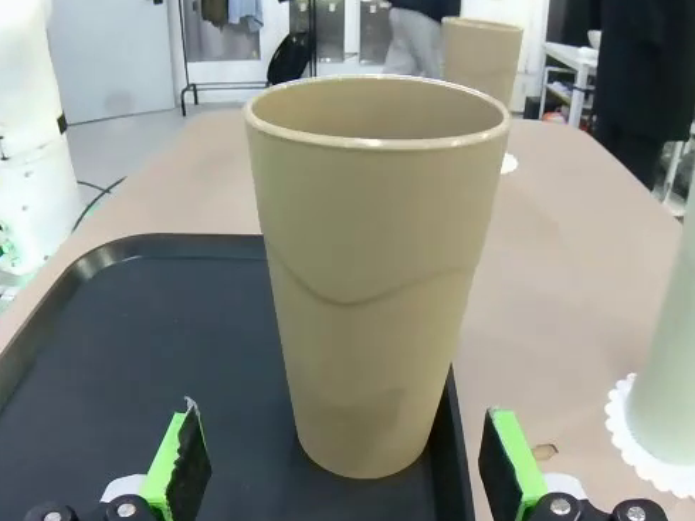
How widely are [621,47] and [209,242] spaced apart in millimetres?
1912

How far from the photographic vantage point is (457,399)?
0.787 ft

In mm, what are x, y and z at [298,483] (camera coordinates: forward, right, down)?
(212, -21, 98)

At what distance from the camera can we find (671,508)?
193mm

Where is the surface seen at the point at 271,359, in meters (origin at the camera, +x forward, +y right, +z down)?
(0.279, -0.042, 0.055)

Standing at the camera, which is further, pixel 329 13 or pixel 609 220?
pixel 329 13

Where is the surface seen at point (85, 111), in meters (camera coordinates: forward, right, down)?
(3.731, -2.134, -1.238)

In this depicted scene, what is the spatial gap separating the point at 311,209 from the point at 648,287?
0.33 meters

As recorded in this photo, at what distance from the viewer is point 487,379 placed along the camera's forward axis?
27.4cm

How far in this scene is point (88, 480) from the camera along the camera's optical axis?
204 millimetres

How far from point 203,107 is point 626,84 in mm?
3020

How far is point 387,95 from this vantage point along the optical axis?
19.3 cm

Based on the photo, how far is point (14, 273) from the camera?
579 mm

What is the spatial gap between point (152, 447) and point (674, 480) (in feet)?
0.85

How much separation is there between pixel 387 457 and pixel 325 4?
147.24 inches

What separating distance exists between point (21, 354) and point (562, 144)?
649mm

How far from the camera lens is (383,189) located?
0.428 feet

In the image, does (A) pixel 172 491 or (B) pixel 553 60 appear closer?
(A) pixel 172 491

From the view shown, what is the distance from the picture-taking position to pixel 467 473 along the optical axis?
0.665 feet

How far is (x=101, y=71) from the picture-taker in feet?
11.73

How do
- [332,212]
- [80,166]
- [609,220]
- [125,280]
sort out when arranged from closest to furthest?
[332,212]
[125,280]
[609,220]
[80,166]

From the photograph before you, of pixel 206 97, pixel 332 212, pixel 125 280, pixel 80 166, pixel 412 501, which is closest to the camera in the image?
pixel 332 212
